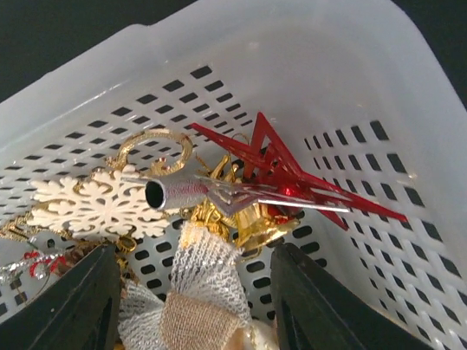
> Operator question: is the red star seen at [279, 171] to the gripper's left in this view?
No.
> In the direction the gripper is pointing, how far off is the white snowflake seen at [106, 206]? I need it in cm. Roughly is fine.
7 cm ahead.
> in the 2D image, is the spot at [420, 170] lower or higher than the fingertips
In the 2D image, the spot at [420, 170] appears higher than the fingertips.
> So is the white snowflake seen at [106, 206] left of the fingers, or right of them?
Easy: left.
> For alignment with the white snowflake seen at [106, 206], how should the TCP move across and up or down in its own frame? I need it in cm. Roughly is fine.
Move 5 cm left and 3 cm down.
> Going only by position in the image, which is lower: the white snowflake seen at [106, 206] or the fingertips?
In the image, the fingertips appear lower than the white snowflake seen at [106, 206].
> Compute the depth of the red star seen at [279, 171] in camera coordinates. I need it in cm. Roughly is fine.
Roughly 14 cm from the viewpoint.
